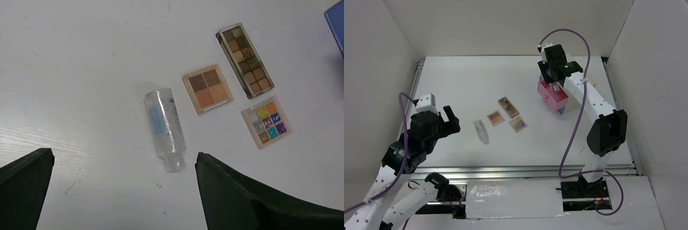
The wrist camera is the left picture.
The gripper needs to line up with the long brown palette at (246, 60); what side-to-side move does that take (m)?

0.198 m right

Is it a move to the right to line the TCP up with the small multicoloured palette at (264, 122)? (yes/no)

yes

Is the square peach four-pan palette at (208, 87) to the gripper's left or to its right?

right

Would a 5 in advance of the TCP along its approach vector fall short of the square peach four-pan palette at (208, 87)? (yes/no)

yes

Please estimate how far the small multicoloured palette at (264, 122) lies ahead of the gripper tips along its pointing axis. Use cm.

~21.1 cm

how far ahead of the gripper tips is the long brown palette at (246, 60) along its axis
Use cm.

~29.9 cm

